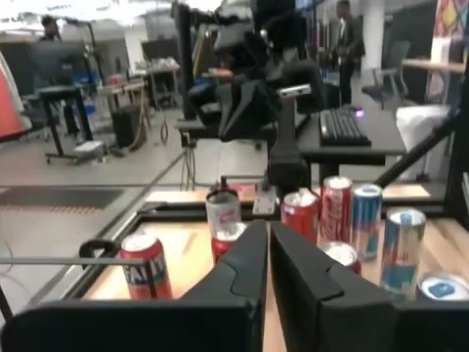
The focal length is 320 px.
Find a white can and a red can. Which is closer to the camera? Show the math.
White can: at (222, 200), depth ≈ 52.0 cm
Red can: at (142, 245), depth ≈ 47.2 cm
Comparison: 47.2 < 52.0
Closer to the camera: red can
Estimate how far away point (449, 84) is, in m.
3.09
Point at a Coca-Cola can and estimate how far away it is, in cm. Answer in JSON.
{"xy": [224, 233], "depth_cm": 48.6}
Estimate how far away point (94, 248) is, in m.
0.66
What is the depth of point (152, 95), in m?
5.75
